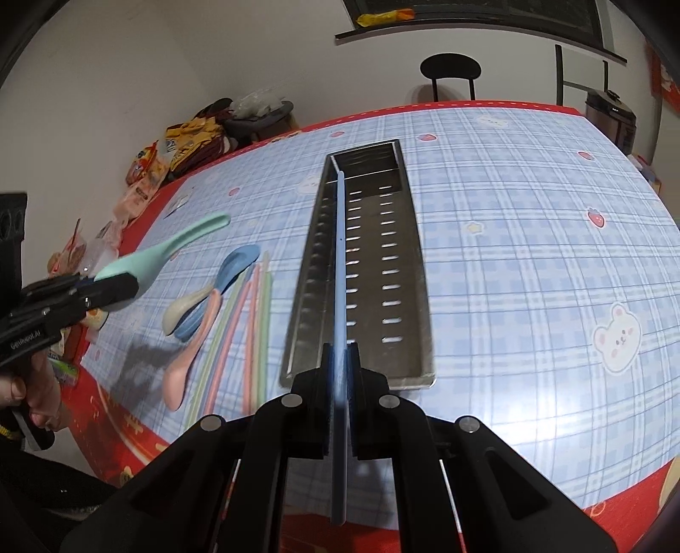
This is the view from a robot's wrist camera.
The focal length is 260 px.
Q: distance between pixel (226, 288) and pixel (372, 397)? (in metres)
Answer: 0.255 m
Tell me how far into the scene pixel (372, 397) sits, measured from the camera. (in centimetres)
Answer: 8.6 cm
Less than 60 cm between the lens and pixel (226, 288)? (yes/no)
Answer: yes
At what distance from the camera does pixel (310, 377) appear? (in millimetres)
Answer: 94 mm
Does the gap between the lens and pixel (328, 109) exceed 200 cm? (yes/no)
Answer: no
